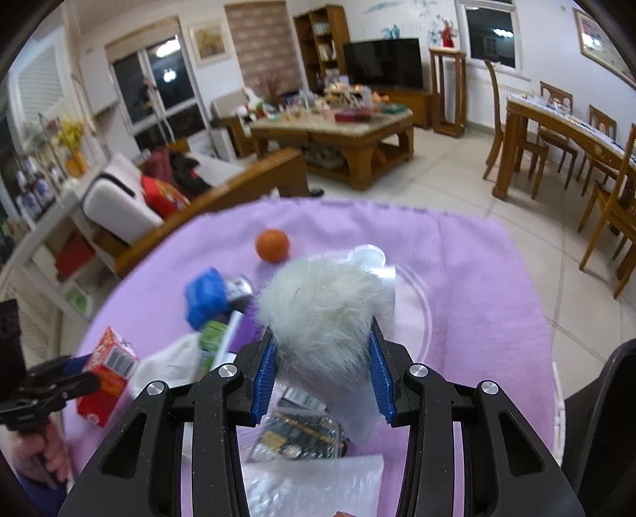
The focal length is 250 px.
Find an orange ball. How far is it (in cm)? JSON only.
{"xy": [272, 245], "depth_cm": 25.5}
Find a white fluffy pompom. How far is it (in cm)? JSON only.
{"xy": [324, 314], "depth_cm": 10.2}
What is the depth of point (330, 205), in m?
0.310
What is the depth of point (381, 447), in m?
0.131
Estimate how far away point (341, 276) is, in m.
0.117
